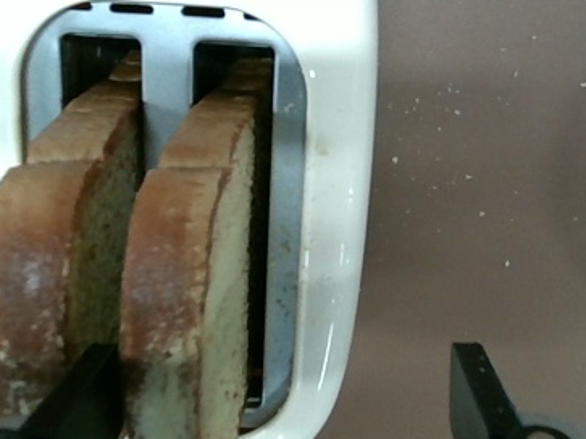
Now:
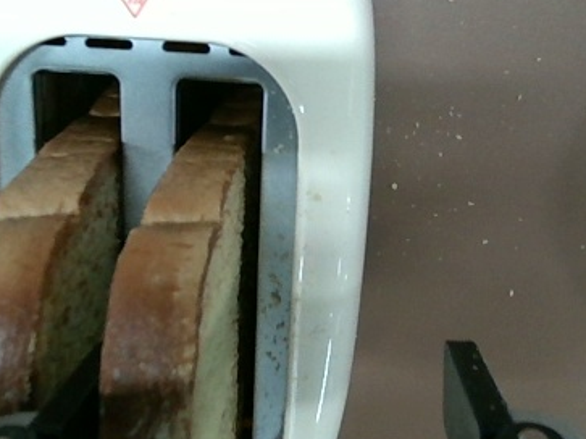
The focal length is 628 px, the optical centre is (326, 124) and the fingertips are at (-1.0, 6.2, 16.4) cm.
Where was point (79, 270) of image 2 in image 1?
[104, 213]
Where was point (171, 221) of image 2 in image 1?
[185, 166]
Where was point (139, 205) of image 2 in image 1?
[157, 158]
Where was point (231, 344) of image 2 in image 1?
[241, 290]
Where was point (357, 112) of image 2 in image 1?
[362, 74]
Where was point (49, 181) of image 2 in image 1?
[76, 131]
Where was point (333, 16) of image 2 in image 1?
out of view
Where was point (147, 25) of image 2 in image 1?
out of view
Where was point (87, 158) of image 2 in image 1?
[110, 113]
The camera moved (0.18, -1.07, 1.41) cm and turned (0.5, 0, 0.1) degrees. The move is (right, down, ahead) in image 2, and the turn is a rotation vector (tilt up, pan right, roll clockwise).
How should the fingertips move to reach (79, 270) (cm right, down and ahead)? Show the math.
Same point in image 1: (104, 213)
Lens distortion: small
With the camera's turn undone = (104, 213) rotated by (-0.5, 0, -0.1) degrees = (104, 219)
Disparity in y = 219 - 270 = -51 px
Pixels from centre = 219 - 124 = 95 px
Depth = (focal length * move down - pixels from centre * move ahead) / disparity = (628 * (-1.07) - 95 * 1.41) / (-51) = (-671.96 - 133.95) / (-51) = -805.91 / (-51) = 15.8 cm
Right of the camera = (x - centre x) * depth / focal length = (79 - 326) * 15.8 / 628 = -6.2 cm
Down from the camera = (y - centre y) * depth / focal length = (270 - 124) * 15.8 / 628 = 3.7 cm
Offset = (right, down, depth) - fingertips = (-6.2, 3.7, 15.8) - (-1.0, 6.2, 16.4) = (-5.2, -2.5, -0.6) cm
Between the fingers? no
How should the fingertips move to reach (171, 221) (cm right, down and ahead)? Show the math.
Same point in image 1: (185, 166)
Lens distortion: small
With the camera's turn undone = (185, 166) rotated by (-0.5, 0, -0.1) degrees = (185, 172)
Disparity in y = 172 - 221 = -49 px
Pixels from centre = 172 - 124 = 48 px
Depth = (focal length * move down - pixels from centre * move ahead) / disparity = (628 * (-1.07) - 48 * 1.41) / (-49) = (-671.96 - 67.68) / (-49) = -739.64 / (-49) = 15.1 cm
Right of the camera = (x - centre x) * depth / focal length = (171 - 326) * 15.1 / 628 = -3.7 cm
Down from the camera = (y - centre y) * depth / focal length = (221 - 124) * 15.1 / 628 = 2.3 cm
Offset = (right, down, depth) - fingertips = (-3.7, 2.3, 15.1) - (-1.0, 6.2, 16.4) = (-2.7, -3.9, -1.3) cm
Between the fingers? no
